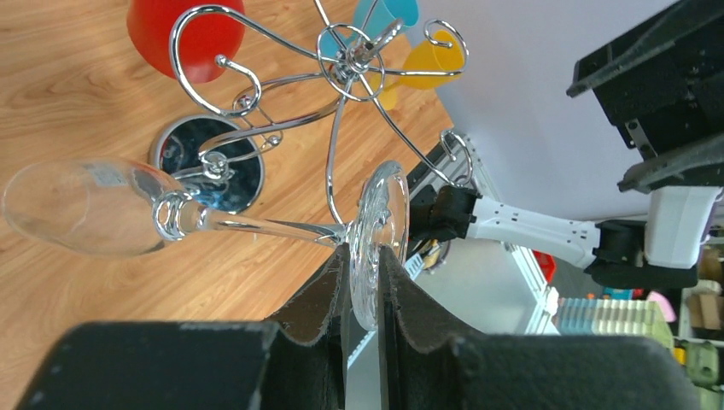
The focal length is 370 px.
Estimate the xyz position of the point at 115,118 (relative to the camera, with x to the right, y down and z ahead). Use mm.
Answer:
(-301, -108, 435)

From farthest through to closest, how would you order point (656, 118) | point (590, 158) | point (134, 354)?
1. point (590, 158)
2. point (656, 118)
3. point (134, 354)

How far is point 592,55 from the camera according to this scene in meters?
0.262

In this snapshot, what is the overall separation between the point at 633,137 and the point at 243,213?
0.453m

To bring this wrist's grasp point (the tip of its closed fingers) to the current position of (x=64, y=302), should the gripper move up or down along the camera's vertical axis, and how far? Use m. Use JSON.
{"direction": "down", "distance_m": 0.081}

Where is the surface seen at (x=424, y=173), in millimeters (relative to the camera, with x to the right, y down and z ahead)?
(119, -74, 788)

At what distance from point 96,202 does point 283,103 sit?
445mm

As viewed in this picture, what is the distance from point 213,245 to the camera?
0.486 m

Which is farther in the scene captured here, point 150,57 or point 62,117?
point 62,117

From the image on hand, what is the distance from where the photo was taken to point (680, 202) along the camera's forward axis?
42.4 cm

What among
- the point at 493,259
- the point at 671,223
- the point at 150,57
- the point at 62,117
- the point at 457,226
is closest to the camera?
the point at 150,57

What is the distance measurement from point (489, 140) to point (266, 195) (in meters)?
0.575

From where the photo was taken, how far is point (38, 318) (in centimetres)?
36.8

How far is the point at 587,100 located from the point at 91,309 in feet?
2.798

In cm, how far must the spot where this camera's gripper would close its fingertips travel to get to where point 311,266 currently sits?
44.2

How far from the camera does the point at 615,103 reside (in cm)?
27.6

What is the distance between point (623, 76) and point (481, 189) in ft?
2.192

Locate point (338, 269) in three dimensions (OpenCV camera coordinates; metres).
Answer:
(-0.009, 0.018, 0.112)

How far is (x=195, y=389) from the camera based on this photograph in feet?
0.099

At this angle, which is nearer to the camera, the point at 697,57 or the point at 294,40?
the point at 697,57

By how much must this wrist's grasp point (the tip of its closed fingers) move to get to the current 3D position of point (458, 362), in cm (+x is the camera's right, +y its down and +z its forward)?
(1.0, -0.2, -11.3)

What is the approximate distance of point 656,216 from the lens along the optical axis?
453 mm

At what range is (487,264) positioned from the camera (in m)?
0.890

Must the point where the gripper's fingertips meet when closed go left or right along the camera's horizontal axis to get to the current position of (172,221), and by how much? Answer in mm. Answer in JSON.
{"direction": "left", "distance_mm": 94}

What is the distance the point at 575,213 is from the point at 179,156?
83.1 centimetres

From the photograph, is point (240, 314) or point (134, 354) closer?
point (134, 354)

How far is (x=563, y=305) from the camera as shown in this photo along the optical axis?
208.0cm
